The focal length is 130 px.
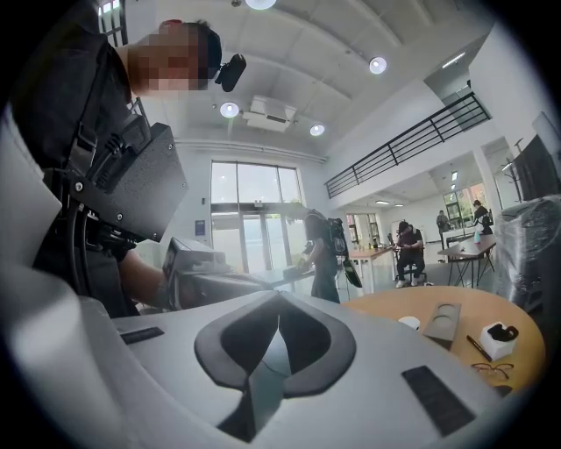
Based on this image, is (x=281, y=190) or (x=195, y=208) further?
(x=281, y=190)

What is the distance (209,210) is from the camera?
4964 millimetres

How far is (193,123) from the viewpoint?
456.1cm

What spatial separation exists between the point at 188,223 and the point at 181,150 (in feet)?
11.24

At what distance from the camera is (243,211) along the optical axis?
585.9 centimetres

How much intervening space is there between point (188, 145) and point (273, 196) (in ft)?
15.30

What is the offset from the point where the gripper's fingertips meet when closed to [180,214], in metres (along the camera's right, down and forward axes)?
(-3.860, -0.377, 4.291)

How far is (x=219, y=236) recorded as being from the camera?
522.7cm

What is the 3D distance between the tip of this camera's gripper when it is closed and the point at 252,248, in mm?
5868

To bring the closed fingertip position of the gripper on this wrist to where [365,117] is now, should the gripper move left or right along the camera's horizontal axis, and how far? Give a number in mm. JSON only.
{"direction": "right", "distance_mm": 4110}

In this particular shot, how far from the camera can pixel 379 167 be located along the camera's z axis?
4.57 metres

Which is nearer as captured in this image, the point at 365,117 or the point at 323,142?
the point at 365,117

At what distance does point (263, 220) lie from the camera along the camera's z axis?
6.21 meters

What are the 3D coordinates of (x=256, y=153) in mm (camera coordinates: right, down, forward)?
(-1203, -3554, 6210)

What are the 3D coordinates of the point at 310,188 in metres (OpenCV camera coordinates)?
(1.736, -1.964, 7.225)

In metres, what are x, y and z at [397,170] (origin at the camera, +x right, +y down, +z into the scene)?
(4.607, -2.050, 3.963)

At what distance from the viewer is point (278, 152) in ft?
20.71

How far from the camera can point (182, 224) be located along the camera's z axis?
438.0 centimetres

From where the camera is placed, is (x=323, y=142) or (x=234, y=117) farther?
(x=323, y=142)

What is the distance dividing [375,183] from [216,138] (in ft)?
24.27

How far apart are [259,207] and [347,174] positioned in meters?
4.87

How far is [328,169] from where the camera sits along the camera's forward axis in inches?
292.95

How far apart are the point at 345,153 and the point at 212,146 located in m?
6.63

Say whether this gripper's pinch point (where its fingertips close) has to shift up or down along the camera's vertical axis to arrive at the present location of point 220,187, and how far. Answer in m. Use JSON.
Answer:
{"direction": "up", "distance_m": 1.660}

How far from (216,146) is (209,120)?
1.36 metres
